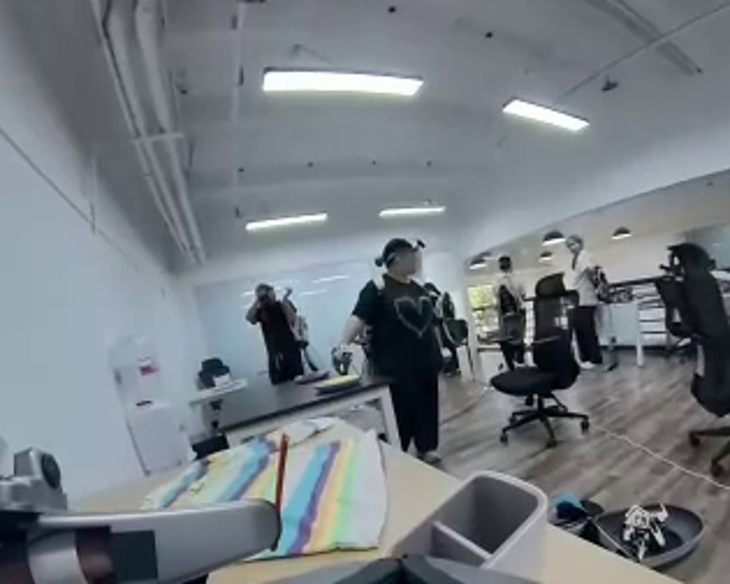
Measured from the camera, the box at pixel [492, 513] is 0.26 m away.
Measured from the camera, pixel [258, 188] is 5.24 m away.
Measured from the camera, pixel [555, 158] is 4.78 m away.
